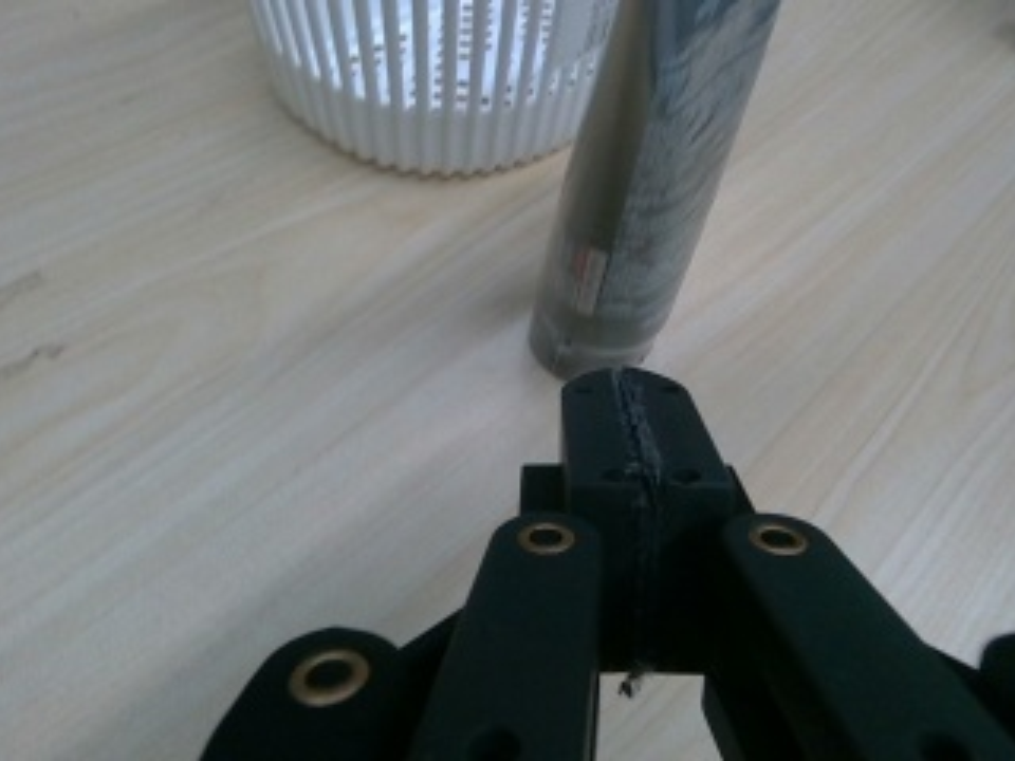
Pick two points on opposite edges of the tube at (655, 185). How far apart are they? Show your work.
Actual size ≈ 3.5 cm
Edges: (571, 157), (712, 204)
Size in pixels = √((712 - 571)² + (204 - 157)²) = 149 px
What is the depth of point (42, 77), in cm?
24.0
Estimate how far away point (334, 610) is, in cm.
16.9
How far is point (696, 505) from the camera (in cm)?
8.3
